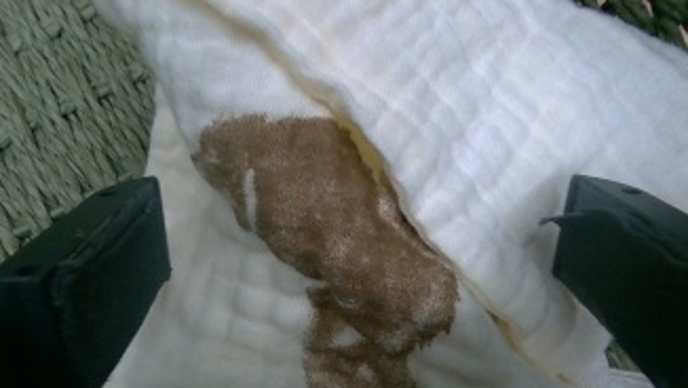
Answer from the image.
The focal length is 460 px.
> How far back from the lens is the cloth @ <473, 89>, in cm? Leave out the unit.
9.5
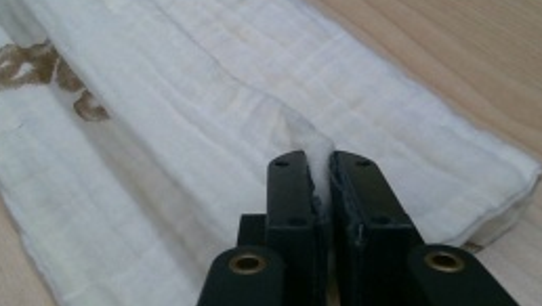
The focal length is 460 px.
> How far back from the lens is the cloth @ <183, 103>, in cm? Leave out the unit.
15.5
